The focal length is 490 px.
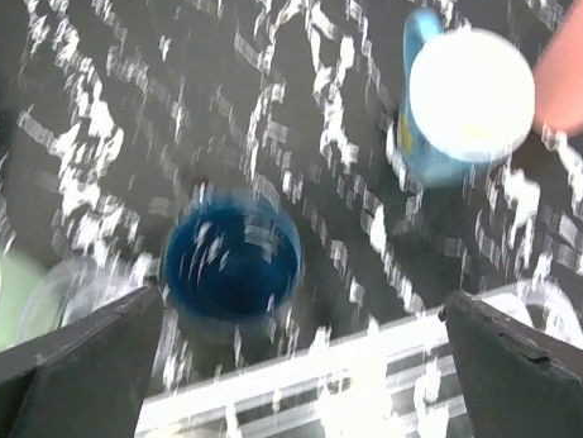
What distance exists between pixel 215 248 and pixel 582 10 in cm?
29.7

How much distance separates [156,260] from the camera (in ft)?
1.291

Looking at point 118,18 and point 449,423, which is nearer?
point 449,423

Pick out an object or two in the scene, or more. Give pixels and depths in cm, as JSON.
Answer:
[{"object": "dark blue handleless cup", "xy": [232, 263], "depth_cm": 38.9}]

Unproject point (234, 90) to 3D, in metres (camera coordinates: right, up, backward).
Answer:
(-0.048, 0.109, -0.429)

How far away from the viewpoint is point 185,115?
1.390 feet

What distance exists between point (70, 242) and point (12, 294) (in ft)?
0.333

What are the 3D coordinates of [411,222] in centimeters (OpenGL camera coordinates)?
(9.8, -0.3, -39.8)

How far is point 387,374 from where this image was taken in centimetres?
36.9

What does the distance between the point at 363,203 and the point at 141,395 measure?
0.294 meters

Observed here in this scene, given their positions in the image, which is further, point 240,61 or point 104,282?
point 240,61

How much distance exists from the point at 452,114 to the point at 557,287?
0.176 meters

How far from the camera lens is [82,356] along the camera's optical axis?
98 mm

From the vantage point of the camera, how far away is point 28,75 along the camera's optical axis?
1.428 ft

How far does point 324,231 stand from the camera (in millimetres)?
397

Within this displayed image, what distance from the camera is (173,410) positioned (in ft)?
1.197

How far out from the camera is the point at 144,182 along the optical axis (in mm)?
410

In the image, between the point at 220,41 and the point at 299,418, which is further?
the point at 220,41
